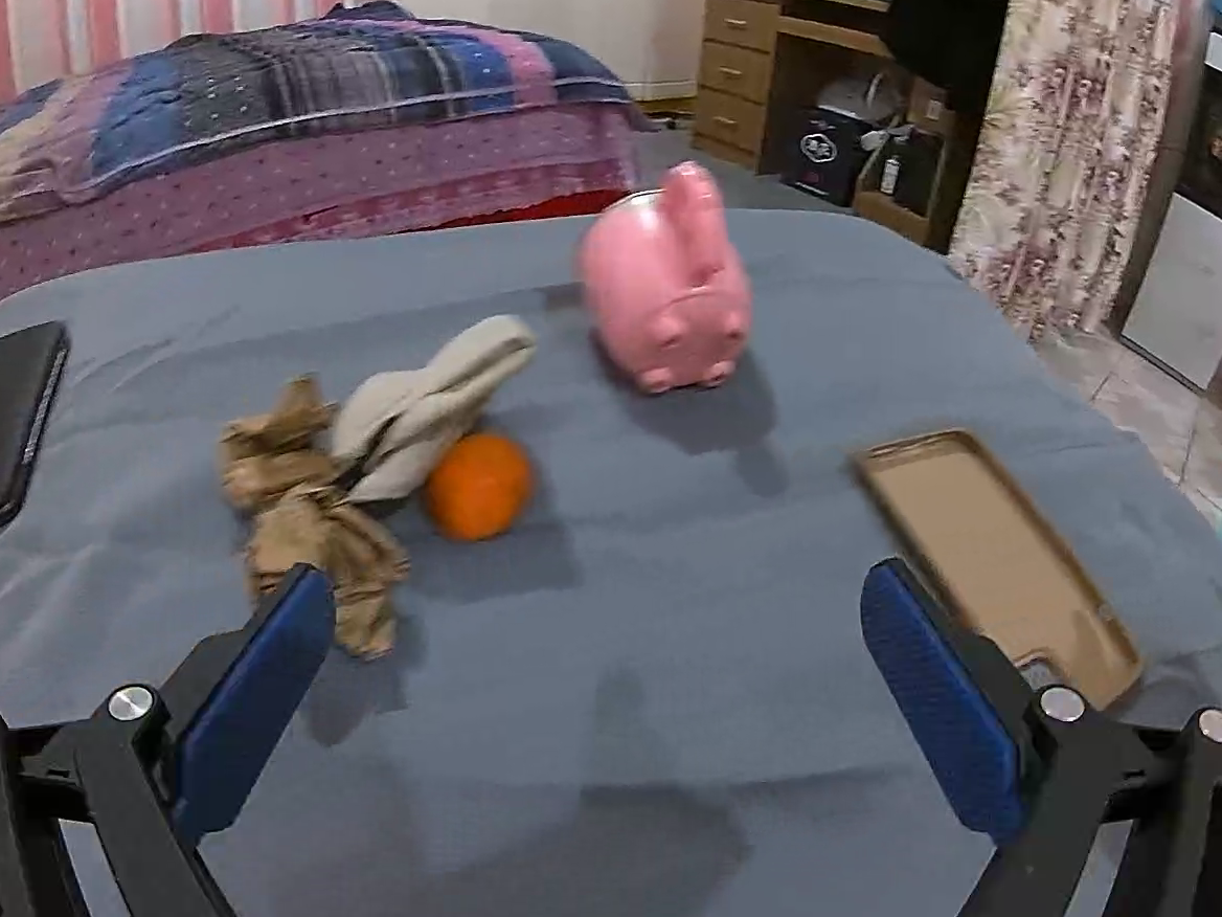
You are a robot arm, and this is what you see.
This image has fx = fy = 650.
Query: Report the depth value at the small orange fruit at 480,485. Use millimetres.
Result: 219 mm.
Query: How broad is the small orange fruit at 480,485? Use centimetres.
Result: Just about 3.3 cm.
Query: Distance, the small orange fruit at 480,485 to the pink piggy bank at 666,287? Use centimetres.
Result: They're about 11.3 cm apart.
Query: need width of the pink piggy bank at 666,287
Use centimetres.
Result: Probably around 7.0 cm.
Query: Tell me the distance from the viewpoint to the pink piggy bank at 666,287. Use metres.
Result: Around 0.267 m.
